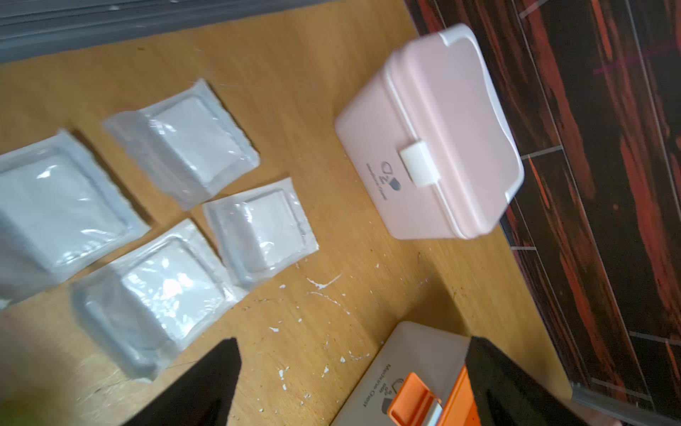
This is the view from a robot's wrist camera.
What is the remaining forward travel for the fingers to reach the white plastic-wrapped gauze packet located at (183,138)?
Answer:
about 0.192 m
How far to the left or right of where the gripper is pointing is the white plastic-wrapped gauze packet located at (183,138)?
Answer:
left 0.171 m
